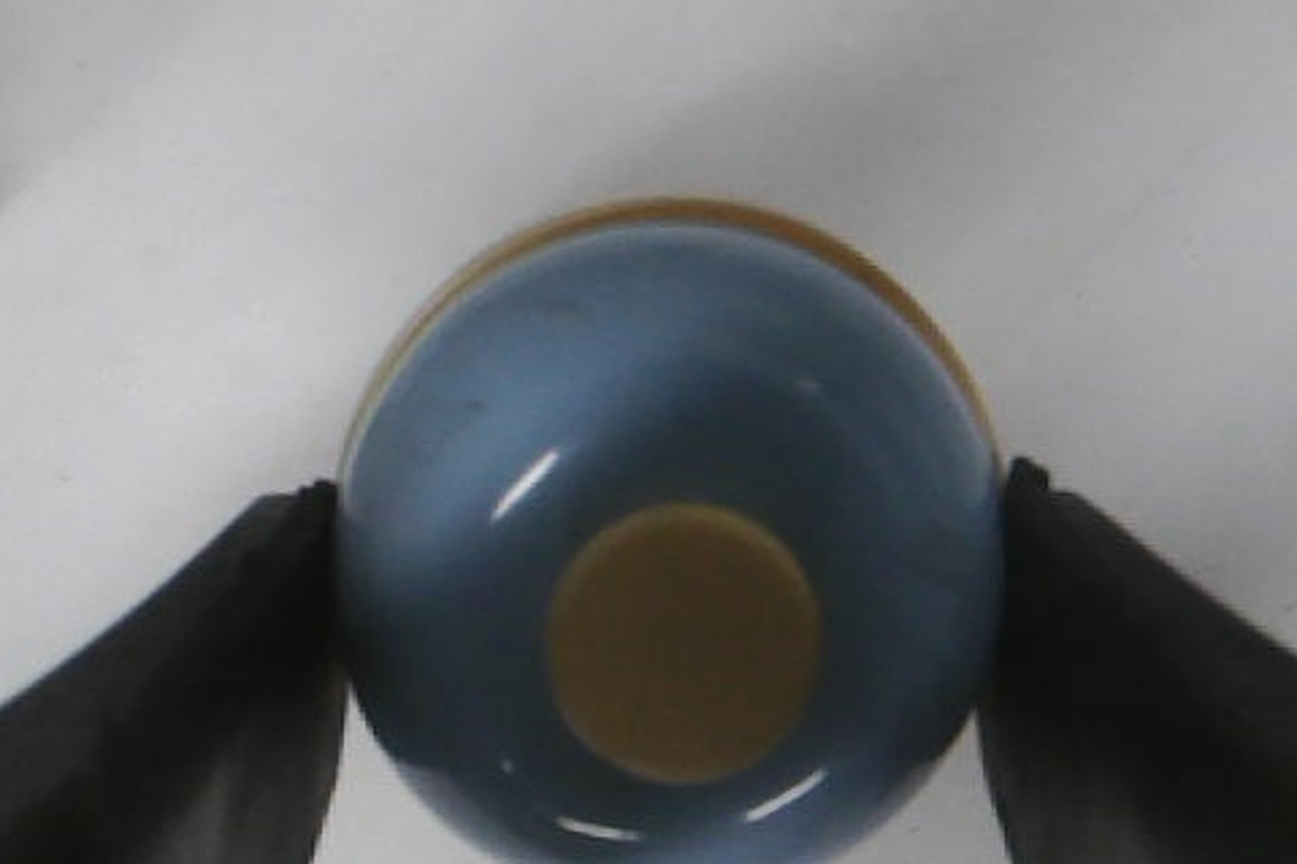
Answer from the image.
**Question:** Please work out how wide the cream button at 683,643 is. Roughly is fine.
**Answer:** It measures about 2 cm.

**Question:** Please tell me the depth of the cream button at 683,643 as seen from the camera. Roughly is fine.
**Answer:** Depth: 9 cm.

